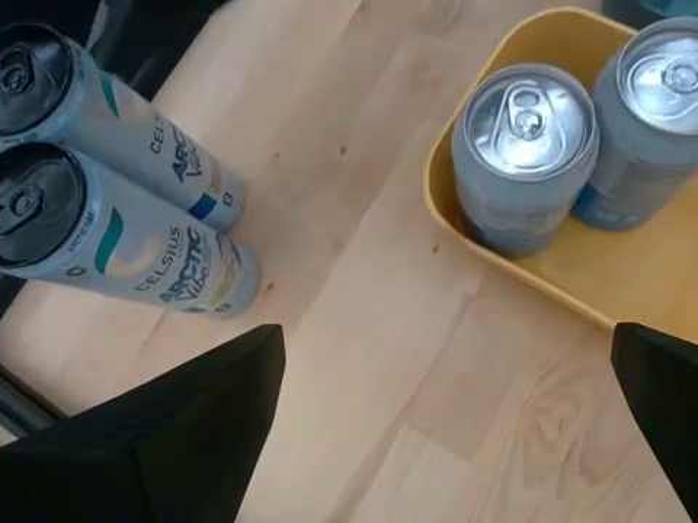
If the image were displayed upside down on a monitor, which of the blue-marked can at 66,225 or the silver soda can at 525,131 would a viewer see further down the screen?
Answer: the silver soda can
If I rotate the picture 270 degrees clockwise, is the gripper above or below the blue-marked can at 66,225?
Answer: above
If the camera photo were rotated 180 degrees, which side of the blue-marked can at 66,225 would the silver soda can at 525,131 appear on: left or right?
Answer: left
